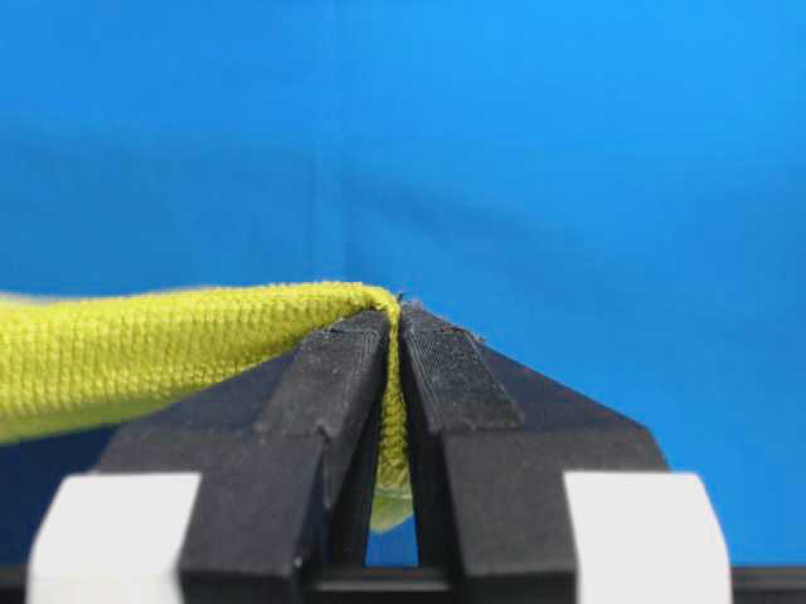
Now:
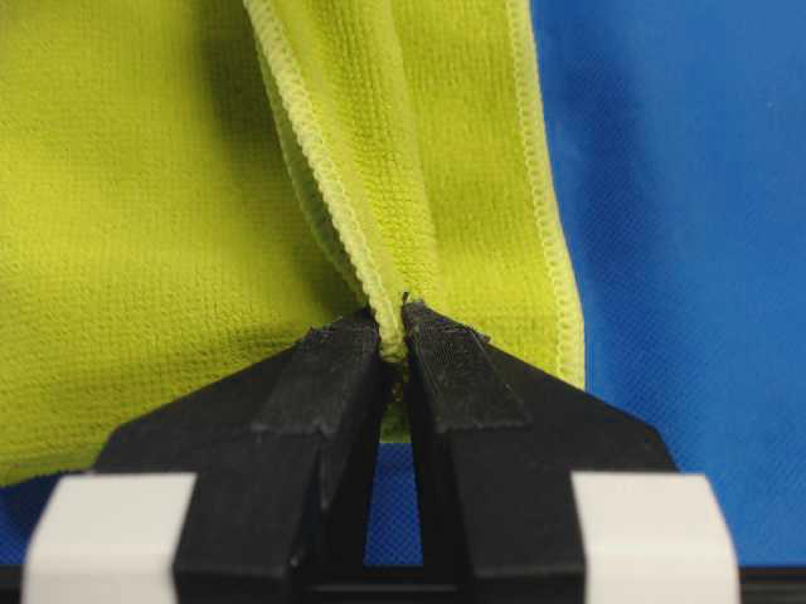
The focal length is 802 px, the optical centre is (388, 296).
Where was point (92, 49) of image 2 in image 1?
out of view
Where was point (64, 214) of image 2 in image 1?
out of view
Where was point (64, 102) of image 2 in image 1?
out of view
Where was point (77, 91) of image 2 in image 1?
out of view
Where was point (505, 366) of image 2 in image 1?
on the gripper
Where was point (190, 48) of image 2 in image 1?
out of view
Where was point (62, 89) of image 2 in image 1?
out of view
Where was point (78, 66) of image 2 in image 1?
out of view
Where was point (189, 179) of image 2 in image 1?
out of view
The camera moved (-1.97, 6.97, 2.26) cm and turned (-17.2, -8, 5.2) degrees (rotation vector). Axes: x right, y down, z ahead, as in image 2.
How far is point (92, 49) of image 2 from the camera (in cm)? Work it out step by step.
Match in image 1: out of view, so can't triangulate
Depth ≈ 18.7 cm
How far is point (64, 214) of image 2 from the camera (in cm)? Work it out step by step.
Match in image 1: out of view, so can't triangulate
Depth ≈ 18.0 cm
